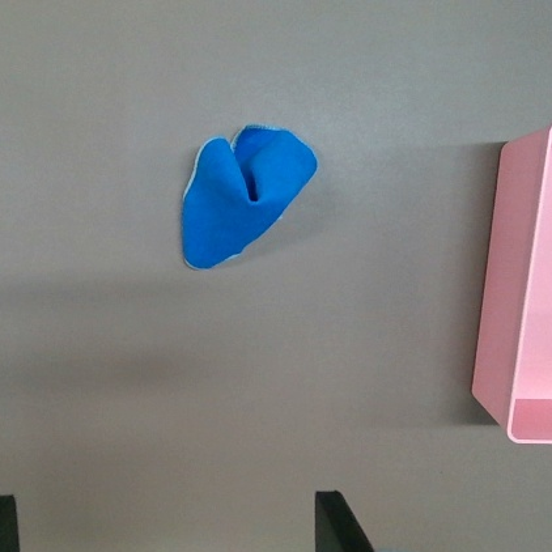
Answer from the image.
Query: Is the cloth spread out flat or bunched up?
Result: Bunched up and folded over
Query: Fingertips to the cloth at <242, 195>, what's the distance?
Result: Approx. 37 centimeters.
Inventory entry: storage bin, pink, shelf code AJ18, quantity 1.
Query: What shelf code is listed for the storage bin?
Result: AJ18
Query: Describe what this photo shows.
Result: A crumpled blue cloth with a pale stitched edge lies on a plain grey surface. A pink open container is partly in view at the right edge. Two dark gripper fingers show at the bottom of the photo.
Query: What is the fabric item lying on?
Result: A plain grey surface
